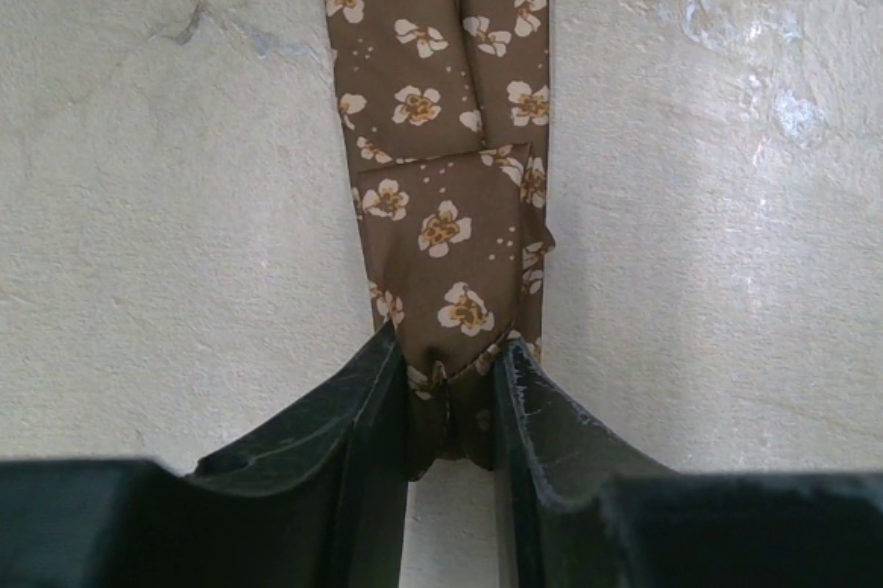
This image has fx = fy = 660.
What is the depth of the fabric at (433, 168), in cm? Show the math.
Physical span ≈ 4.6 cm
Opposite edges: (351, 169), (546, 168)
Span in pixels = √((546 − 351)² + (169 − 168)²) = 195 px
Depth = focal length × physical span / span in pixels = 660 × 4.6 / 195 = 15.6 cm
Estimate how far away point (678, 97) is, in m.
0.16
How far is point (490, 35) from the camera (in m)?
0.15
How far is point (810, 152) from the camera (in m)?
0.16
